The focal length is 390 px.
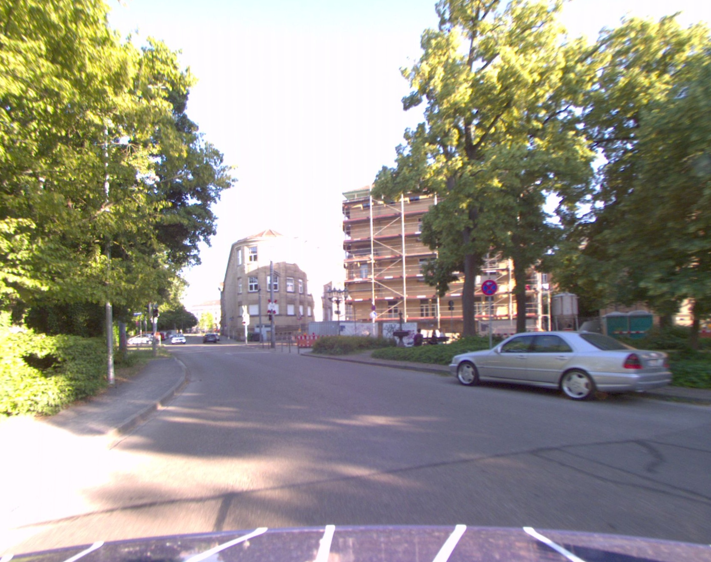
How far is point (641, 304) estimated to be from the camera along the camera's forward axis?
10278 mm

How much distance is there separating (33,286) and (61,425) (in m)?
2.85

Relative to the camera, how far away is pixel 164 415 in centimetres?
768

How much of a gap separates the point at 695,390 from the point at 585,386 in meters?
3.08

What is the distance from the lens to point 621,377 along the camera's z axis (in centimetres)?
715

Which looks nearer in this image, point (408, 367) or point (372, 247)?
point (408, 367)

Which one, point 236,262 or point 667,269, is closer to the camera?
point 667,269

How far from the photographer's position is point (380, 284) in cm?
3934

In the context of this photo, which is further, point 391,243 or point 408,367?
point 391,243

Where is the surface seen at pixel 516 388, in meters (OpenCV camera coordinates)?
(3.61, 2.45, 8.75)

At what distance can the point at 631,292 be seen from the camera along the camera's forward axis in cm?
998

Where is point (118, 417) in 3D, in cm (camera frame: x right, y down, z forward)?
(-467, 266, 702)

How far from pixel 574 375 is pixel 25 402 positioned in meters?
10.0

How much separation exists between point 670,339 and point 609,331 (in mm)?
5932

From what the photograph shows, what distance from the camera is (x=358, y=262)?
40113 mm

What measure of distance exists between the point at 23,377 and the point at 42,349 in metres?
0.69

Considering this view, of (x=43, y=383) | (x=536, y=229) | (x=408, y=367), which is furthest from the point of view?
(x=536, y=229)

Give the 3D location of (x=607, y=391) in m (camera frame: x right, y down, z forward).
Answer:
(4.62, 2.06, 7.25)

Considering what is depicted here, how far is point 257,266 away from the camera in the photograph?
5957cm

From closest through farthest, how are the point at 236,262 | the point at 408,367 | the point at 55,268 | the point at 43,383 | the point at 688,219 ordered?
the point at 43,383 → the point at 55,268 → the point at 688,219 → the point at 408,367 → the point at 236,262

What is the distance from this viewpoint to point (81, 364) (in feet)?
25.1

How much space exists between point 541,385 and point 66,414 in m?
9.73

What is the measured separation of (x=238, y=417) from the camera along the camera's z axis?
7206mm
